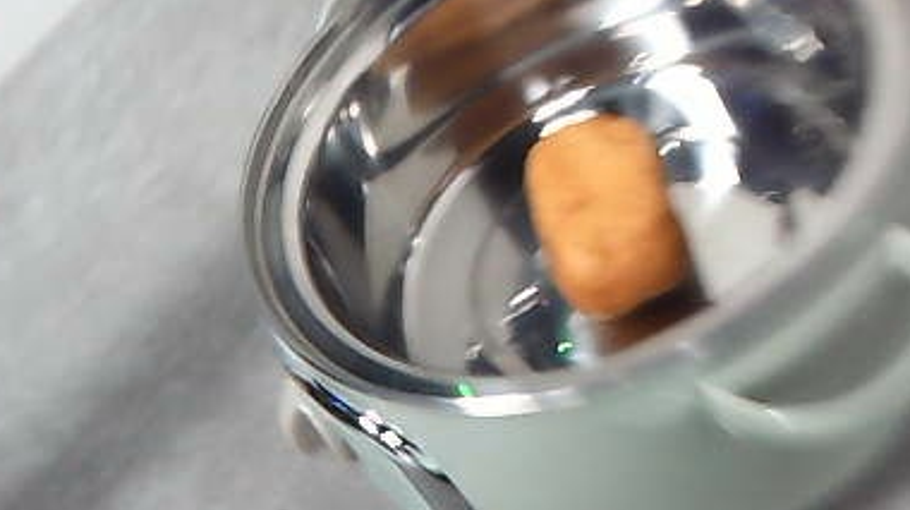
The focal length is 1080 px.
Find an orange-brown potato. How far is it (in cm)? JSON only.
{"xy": [611, 235], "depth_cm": 37.1}
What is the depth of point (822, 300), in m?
0.293
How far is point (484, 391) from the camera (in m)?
0.307
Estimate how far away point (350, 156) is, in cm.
41.9
